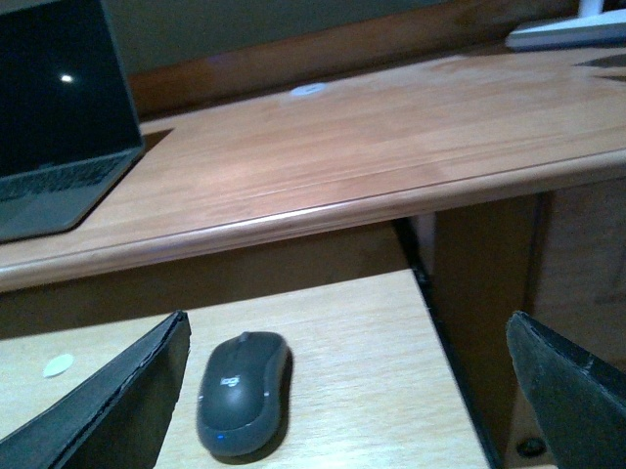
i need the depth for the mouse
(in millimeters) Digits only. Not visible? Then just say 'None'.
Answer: 233
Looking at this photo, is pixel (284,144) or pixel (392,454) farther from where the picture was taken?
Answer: pixel (284,144)
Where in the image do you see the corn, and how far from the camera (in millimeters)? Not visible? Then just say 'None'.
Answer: None
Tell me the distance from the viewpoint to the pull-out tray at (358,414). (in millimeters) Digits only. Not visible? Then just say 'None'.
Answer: 242
